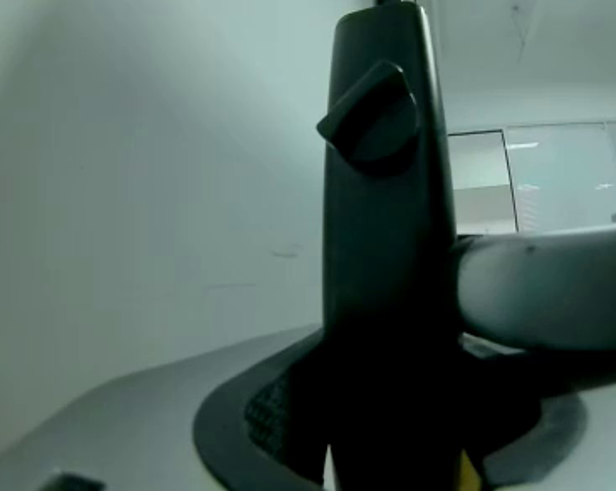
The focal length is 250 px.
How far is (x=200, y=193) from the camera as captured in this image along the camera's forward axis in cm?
45.0

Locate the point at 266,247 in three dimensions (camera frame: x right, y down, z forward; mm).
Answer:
(-94, 4, 595)

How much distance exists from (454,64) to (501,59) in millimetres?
576

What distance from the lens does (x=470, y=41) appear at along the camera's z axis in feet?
6.079

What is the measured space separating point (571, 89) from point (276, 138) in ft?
10.554

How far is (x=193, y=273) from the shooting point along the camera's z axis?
43.6cm

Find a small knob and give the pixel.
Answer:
(368, 108)

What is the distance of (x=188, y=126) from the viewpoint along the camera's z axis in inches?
16.66

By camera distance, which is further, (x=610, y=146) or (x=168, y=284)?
(x=610, y=146)

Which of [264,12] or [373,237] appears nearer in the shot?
[373,237]

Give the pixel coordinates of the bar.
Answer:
(386, 279)

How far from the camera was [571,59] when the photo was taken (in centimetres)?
131.6

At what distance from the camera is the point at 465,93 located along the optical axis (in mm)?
2044

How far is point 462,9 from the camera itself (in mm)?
1496

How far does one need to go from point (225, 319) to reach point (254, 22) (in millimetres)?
691

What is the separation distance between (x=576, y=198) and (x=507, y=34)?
2.041 m

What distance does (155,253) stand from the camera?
381mm

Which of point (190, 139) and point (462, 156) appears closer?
point (190, 139)

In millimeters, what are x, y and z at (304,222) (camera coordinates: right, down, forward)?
(-11, -67, 740)
